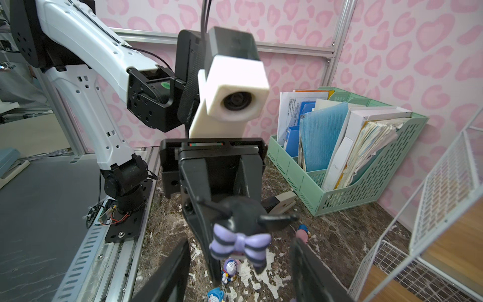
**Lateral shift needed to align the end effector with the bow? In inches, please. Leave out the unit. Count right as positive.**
-0.2

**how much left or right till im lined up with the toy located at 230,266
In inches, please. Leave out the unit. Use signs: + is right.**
-0.8

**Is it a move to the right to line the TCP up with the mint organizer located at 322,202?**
Yes

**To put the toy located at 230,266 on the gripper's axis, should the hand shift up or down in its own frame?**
down

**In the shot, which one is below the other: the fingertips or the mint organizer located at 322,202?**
The fingertips

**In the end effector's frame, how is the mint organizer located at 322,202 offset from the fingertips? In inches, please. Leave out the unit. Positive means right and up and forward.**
9.0, -9.4, 11.8

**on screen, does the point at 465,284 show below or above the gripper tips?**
Below

